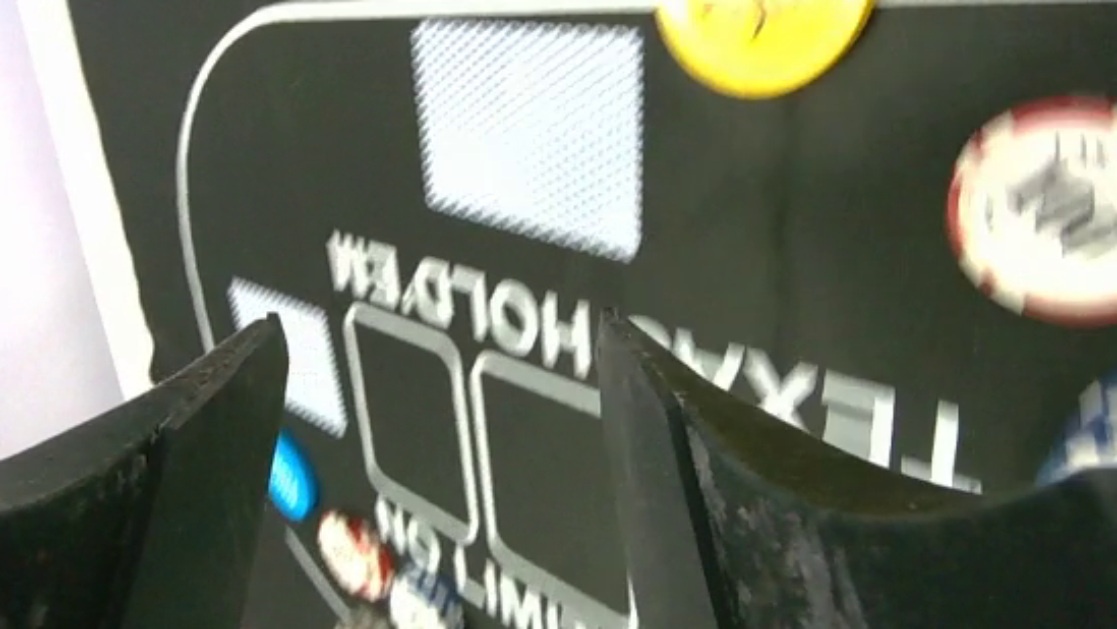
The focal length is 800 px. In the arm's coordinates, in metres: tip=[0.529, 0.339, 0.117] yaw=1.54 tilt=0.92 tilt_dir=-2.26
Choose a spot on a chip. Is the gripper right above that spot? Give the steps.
Chip: at (1034, 184)
Where the gripper would land: (704, 216)
Gap right in the picture ≈ 0.071 m
Gap up in the picture ≈ 0.025 m
Picture right, in the arm's axes = (cos(yaw), sin(yaw)) = (cos(1.54), sin(1.54)) = (0.031, 1.000)
Picture up, in the arm's axes = (-sin(yaw), cos(yaw)) = (-1.000, 0.031)
Move = gap right × picture right + gap up × picture up = 0.071 × (0.031, 1.000) + 0.025 × (-1.000, 0.031) = (-0.023, 0.072) m
Goal = tip + move = (0.529, 0.339) + (-0.023, 0.072) = (0.506, 0.411) m
Distance to move = √((-0.023)² + 0.072²) = 0.076 m
Lined up (within 0.02 m)? 0.076 ≥ 0.02, so no
